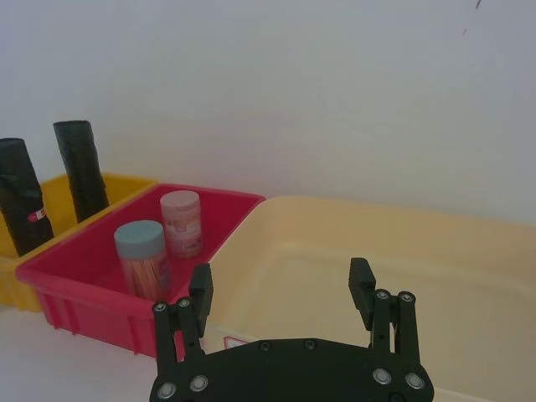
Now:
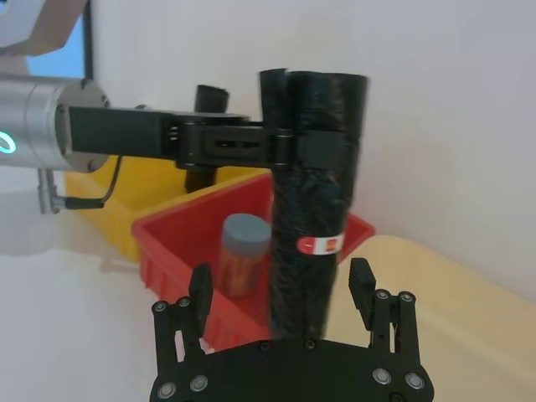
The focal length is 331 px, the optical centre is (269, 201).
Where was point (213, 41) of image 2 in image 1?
[63, 83]
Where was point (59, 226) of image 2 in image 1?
out of view
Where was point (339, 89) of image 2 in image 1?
moved
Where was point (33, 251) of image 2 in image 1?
out of view
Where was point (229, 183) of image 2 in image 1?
[117, 204]
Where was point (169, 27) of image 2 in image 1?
[13, 82]
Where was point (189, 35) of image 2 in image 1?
[38, 84]
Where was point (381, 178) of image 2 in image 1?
[258, 155]
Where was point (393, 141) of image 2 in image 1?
[254, 119]
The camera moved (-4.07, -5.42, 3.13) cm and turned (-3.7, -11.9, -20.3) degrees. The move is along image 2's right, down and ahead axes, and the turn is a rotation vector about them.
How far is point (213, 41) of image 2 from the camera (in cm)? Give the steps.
Match in image 1: (63, 83)
Lens distortion: small
Without the rotation = (63, 83) rotated by (3.7, 11.9, 20.3) degrees = (195, 20)
Parallax in y = 20 - 41 = -21 px
Pixels from centre = 20 - 201 = -181 px
Depth = (focal length * move down - pixels from centre * move ahead) / parallax = (331 * (-5.42) - (-181) * 3.13) / (-21) = (-1794.02 - (-566.53)) / (-21) = -1227.49 / (-21) = 58.5 cm
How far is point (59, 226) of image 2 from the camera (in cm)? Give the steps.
Match in image 1: out of view, so can't triangulate
Depth: about 38.7 cm
